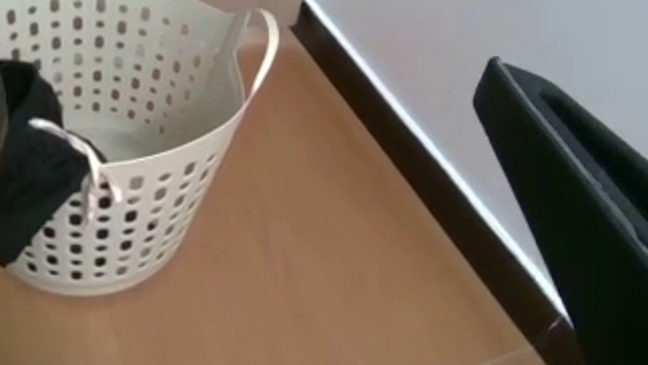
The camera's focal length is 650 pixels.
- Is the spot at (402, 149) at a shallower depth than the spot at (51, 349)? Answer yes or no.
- No.
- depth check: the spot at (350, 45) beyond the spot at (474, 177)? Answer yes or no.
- Yes.
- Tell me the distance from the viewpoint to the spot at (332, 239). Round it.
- 111 cm.
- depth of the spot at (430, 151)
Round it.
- 117 cm.
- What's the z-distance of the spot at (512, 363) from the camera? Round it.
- 105 cm.
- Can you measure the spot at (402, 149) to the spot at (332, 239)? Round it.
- 23 cm.
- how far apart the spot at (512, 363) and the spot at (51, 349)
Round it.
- 66 cm.
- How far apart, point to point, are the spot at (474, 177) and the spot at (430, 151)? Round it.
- 10 cm.
